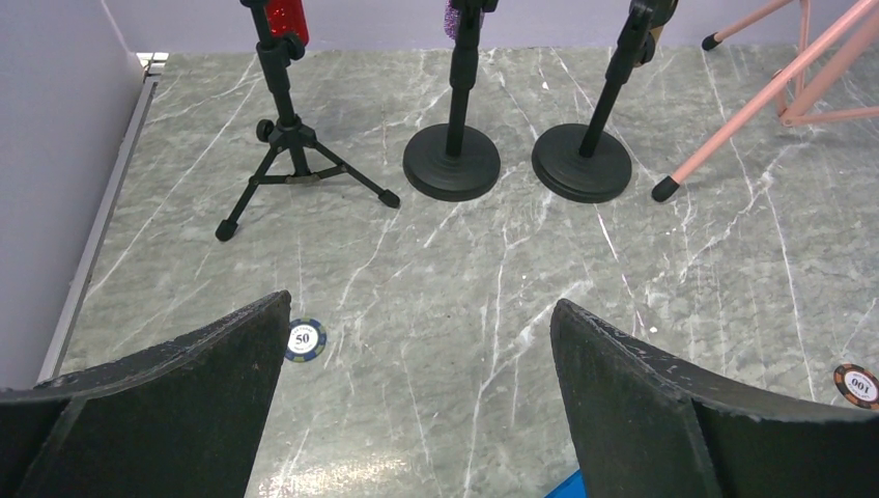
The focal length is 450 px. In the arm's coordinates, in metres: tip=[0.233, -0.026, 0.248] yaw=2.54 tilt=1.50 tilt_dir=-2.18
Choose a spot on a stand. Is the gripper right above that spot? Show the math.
Stand: at (288, 135)
Spot straight below the gripper: (410, 453)
Error right in the picture ≈ -0.126 m
Error up in the picture ≈ 0.254 m
Picture right, in the arm's axes = (cos(yaw), sin(yaw)) = (cos(2.54), sin(2.54)) = (-0.824, 0.566)
Picture up, in the arm's axes = (-sin(yaw), cos(yaw)) = (-0.566, -0.824)
Move = error right × picture right + error up × picture up = -0.126 × (-0.824, 0.566) + 0.254 × (-0.566, -0.824) = (-0.040, -0.281) m
Goal = tip + move = (0.233, -0.026) + (-0.040, -0.281) = (0.193, -0.307) m
Distance to move = √((-0.040)² + (-0.281)²) = 0.284 m
Lined up (within 0.02 m)? 0.284 ≥ 0.02, so no
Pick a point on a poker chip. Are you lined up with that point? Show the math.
Poker chip: at (306, 342)
Spot straight below the gripper: (410, 453)
Error right in the picture ≈ -0.094 m
Error up in the picture ≈ 0.086 m
Picture right, in the arm's axes = (cos(yaw), sin(yaw)) = (cos(2.54), sin(2.54)) = (-0.824, 0.566)
Picture up, in the arm's axes = (-sin(yaw), cos(yaw)) = (-0.566, -0.824)
Move = error right × picture right + error up × picture up = -0.094 × (-0.824, 0.566) + 0.086 × (-0.566, -0.824) = (0.029, -0.124) m
Goal = tip + move = (0.233, -0.026) + (0.029, -0.124) = (0.262, -0.150) m
Distance to move = √(0.029² + (-0.124)²) = 0.127 m
Lined up (within 0.02 m)? 0.127 ≥ 0.02, so no
